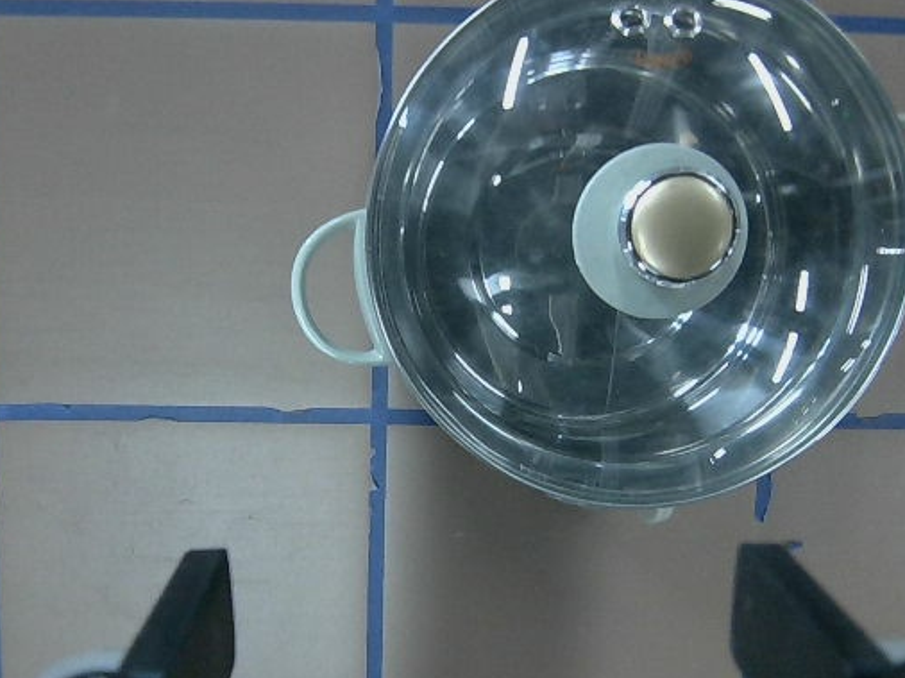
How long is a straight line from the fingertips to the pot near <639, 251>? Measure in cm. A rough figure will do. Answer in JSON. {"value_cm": 18}
